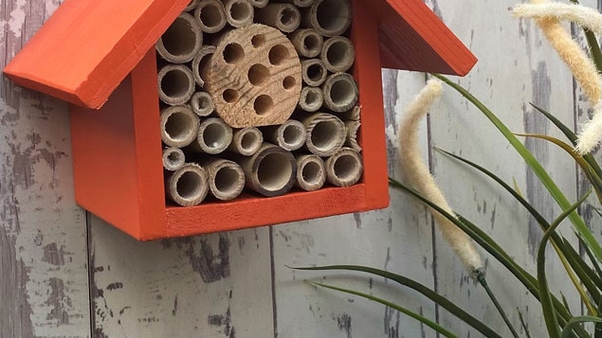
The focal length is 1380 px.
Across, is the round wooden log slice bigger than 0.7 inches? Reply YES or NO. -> YES
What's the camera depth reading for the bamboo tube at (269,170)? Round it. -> 25 inches
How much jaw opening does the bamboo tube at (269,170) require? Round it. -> 1 inch
